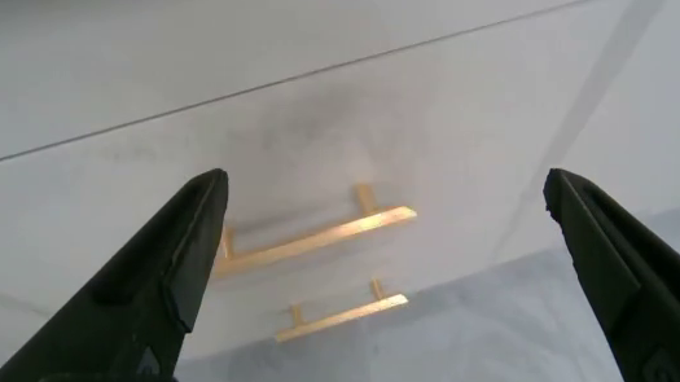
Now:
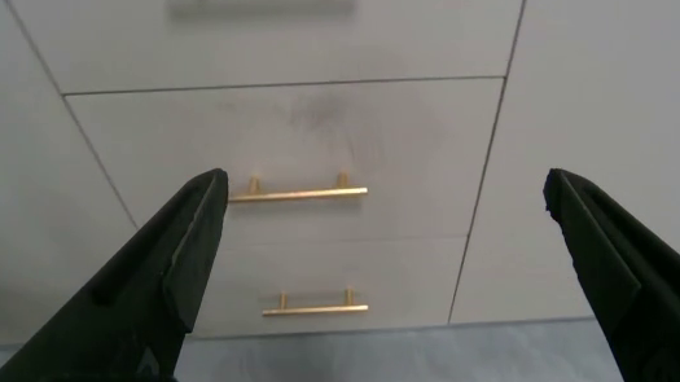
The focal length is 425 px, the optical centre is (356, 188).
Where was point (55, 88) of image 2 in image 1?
out of view
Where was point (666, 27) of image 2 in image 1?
out of view
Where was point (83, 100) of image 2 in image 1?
out of view
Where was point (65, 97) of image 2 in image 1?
out of view
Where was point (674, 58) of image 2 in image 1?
out of view
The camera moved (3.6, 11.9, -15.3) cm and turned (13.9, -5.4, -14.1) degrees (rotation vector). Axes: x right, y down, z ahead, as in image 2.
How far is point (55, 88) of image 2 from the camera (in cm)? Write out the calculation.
In image 1: out of view, so can't triangulate
Estimated depth ≈ 38.6 cm
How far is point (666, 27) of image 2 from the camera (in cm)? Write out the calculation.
In image 1: out of view, so can't triangulate
Estimated depth ≈ 39.4 cm
